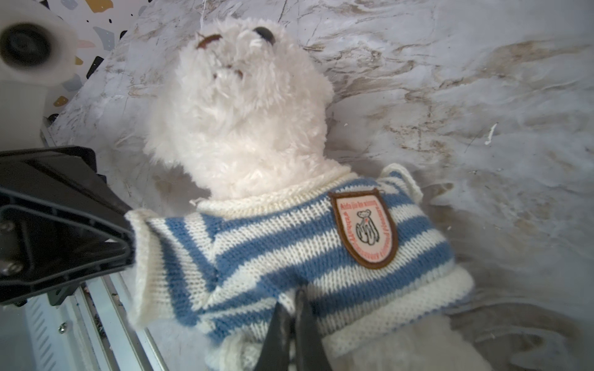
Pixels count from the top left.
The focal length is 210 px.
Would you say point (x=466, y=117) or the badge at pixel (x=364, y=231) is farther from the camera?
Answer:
Point (x=466, y=117)
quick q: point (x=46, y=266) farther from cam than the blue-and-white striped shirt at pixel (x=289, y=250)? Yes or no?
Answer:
Yes
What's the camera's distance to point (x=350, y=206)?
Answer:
Around 96 millimeters
